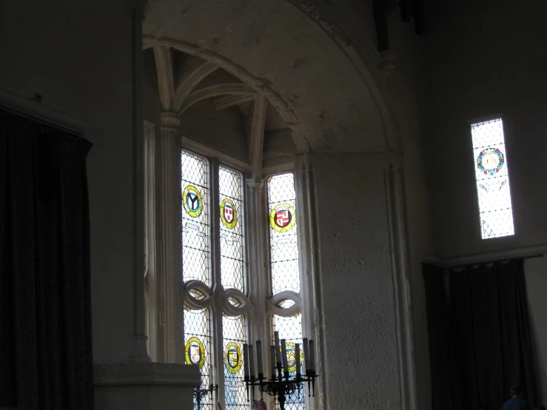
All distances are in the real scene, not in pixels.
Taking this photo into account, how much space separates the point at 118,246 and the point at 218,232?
7279 mm

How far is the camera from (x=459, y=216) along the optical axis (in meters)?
11.9

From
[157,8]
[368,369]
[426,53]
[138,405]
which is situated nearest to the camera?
[138,405]

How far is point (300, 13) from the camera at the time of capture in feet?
31.6

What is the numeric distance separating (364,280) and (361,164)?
1.64 m

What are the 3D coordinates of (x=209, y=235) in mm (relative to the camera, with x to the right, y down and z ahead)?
(-1030, 497, 13055)

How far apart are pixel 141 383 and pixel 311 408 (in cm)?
778

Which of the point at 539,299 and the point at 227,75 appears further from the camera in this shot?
the point at 227,75

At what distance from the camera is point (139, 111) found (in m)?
6.32

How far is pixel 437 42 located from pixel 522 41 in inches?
52.2

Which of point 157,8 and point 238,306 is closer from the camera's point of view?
point 157,8

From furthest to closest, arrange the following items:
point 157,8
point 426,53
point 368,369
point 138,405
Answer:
1. point 426,53
2. point 368,369
3. point 157,8
4. point 138,405

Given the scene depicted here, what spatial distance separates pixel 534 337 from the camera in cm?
1088

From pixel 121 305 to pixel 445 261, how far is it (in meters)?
7.00

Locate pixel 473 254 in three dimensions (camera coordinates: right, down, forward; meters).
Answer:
(2.88, 0.72, 11.64)

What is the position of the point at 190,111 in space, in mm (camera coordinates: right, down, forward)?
(-1336, -1509, 13008)

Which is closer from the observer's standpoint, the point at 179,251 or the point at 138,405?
the point at 138,405

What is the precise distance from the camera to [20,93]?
534cm

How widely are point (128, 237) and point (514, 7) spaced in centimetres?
832

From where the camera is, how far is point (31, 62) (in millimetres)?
5500

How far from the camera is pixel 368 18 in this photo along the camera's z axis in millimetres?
11258

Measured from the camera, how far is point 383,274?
10.9m

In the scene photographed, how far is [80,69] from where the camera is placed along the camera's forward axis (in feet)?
19.4
